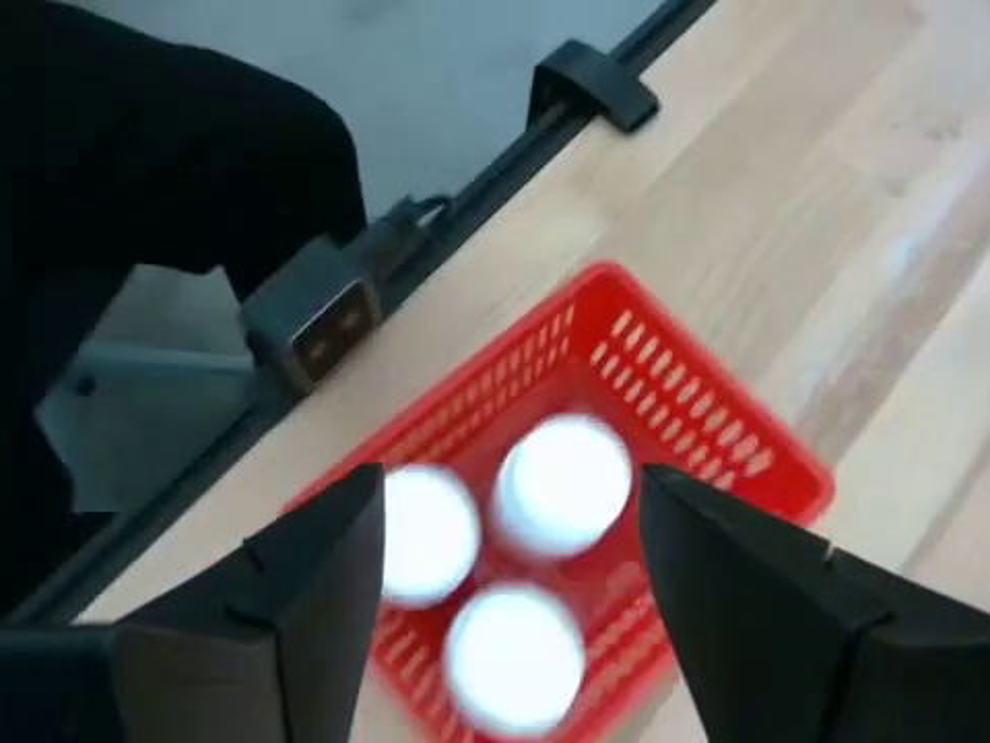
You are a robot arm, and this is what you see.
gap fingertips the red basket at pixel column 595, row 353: 180 millimeters
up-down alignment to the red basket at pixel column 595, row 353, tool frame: 34 millimeters down
